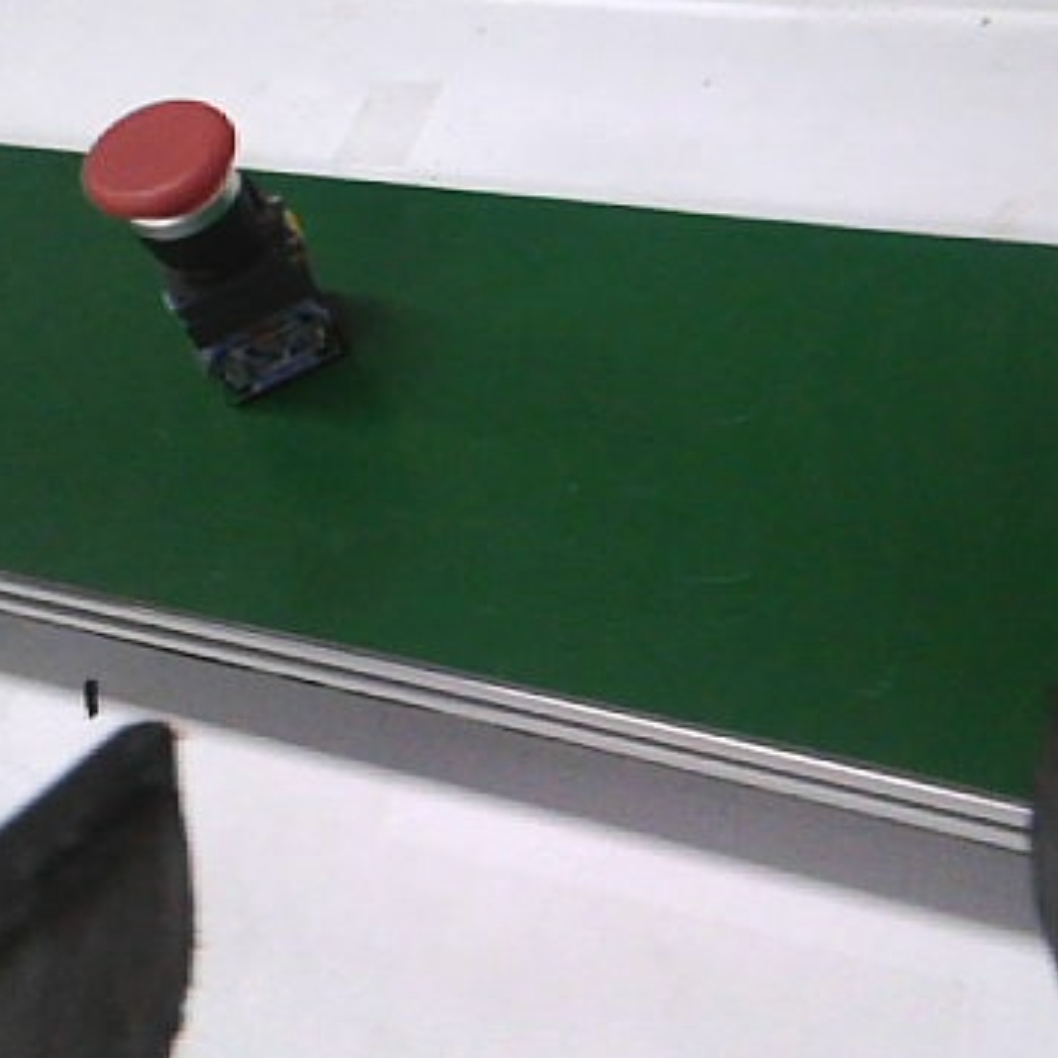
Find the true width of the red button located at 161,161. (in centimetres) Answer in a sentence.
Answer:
The real width of the red button located at 161,161 is roughly 3.4cm.
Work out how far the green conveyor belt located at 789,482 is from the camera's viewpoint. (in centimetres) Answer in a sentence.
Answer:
The range from the camera to the green conveyor belt located at 789,482 is 33.9cm.
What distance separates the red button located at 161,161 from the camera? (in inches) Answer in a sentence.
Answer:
From where the picture was taken, the red button located at 161,161 is about 12.9in away.
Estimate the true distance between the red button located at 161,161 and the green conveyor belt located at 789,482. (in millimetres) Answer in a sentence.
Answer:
The estimated distance from the green conveyor belt located at 789,482 to the red button located at 161,161 is 159mm.
